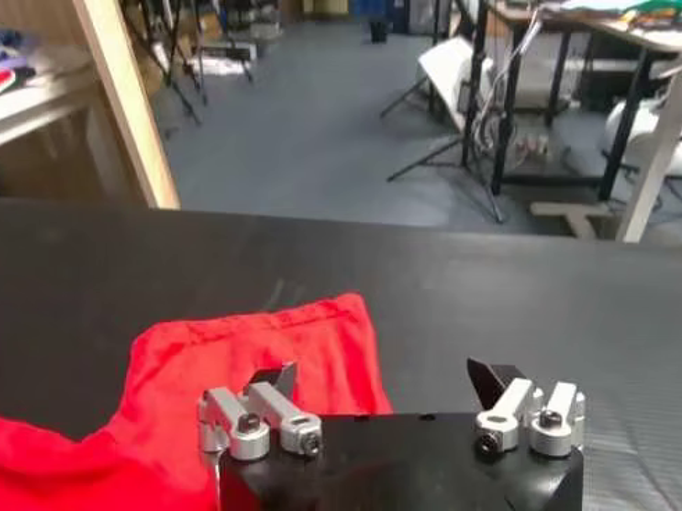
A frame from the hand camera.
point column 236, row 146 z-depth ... 2.74 metres.
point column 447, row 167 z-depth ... 2.34 metres.
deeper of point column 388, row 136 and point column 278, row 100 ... Point column 278, row 100.
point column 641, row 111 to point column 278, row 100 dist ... 2.36 metres.
